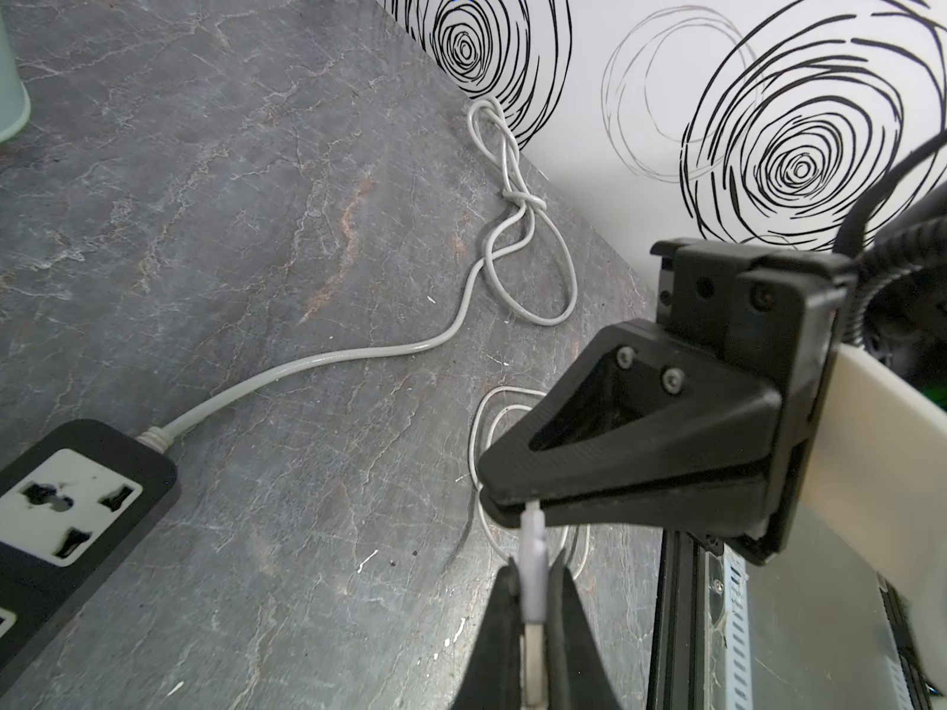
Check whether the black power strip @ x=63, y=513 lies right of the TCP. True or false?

false

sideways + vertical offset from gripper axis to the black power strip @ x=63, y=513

19.0 cm left; 3.7 cm down

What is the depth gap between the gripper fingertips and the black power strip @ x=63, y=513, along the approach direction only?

about 5.5 cm

